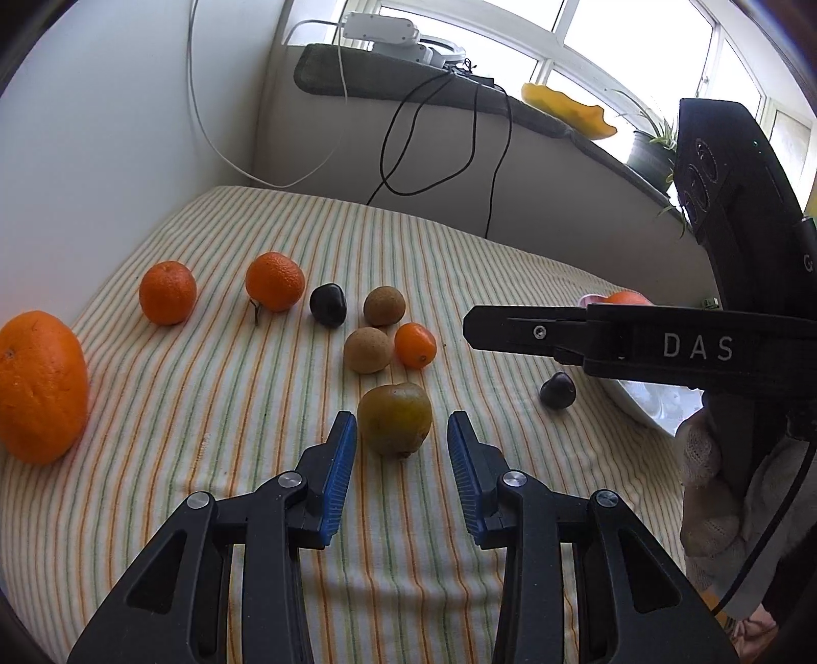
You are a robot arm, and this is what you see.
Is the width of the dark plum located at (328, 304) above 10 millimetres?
Yes

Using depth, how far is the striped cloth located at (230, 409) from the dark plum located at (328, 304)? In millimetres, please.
Best guess: 80 millimetres.

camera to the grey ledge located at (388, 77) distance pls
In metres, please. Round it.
About 0.32 metres from the camera.

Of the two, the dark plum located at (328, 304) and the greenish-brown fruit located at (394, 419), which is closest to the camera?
The greenish-brown fruit, I think.

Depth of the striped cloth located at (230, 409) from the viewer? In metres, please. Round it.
Depth: 0.13 metres.

